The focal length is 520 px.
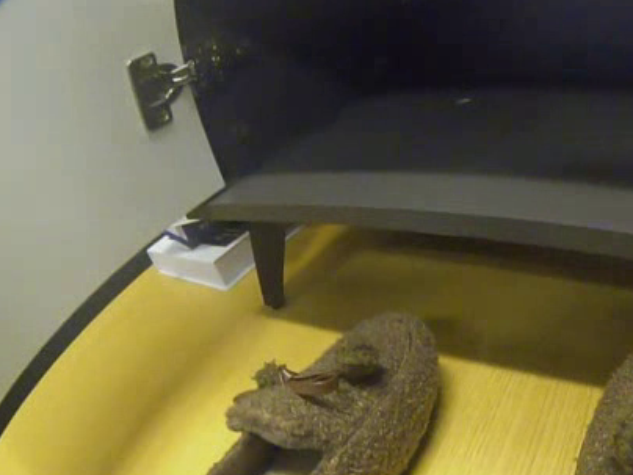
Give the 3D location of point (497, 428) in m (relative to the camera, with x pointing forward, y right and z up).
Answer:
(0.224, 0.088, -0.109)

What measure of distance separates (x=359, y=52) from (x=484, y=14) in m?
0.12

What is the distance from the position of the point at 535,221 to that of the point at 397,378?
10.2cm

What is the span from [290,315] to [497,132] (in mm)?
206

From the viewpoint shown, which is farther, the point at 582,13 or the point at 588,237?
the point at 582,13

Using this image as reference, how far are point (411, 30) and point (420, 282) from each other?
0.28 meters

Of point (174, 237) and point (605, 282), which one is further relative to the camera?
point (174, 237)

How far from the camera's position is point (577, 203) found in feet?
0.63

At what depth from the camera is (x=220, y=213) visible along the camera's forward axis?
331mm

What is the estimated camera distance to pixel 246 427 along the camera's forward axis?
0.646 feet

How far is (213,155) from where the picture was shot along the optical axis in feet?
1.11

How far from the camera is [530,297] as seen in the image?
0.31m

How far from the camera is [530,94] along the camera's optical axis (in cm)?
35.9

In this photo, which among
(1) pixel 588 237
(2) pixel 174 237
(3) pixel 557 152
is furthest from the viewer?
(2) pixel 174 237

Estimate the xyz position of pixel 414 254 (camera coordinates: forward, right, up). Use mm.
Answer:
(397, 79, -16)

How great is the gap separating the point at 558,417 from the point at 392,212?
144 mm

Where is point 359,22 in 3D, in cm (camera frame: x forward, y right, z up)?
(43.4, 0.9, 22.2)

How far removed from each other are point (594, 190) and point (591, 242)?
38mm

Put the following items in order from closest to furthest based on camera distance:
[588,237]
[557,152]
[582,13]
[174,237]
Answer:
[588,237] < [557,152] < [582,13] < [174,237]

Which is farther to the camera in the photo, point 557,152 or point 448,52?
point 448,52

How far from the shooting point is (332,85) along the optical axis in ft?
1.39

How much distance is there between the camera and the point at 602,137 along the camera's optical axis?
252 mm

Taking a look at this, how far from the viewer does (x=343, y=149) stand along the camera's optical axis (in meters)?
0.34
